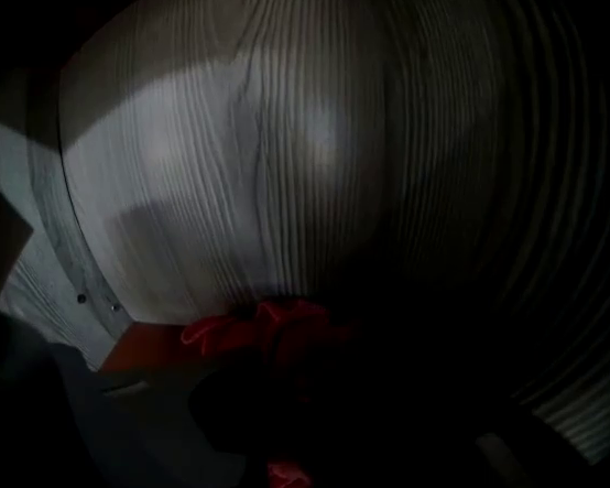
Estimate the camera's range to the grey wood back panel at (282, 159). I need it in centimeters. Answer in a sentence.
The camera is separated from the grey wood back panel at (282, 159) by 8 cm.
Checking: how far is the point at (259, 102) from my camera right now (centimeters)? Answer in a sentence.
From where the picture was taken, the point at (259, 102) is about 7 cm away.
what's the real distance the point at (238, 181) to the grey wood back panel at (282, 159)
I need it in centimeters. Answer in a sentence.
Between the point at (238, 181) and the grey wood back panel at (282, 159), the distance is 3 cm.
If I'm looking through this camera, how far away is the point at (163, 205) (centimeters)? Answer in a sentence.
From where the picture was taken, the point at (163, 205) is about 9 cm away.
